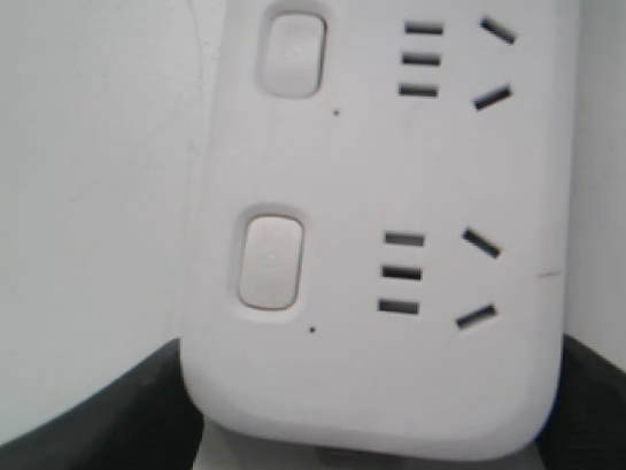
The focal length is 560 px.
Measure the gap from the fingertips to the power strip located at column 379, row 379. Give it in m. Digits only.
0.027
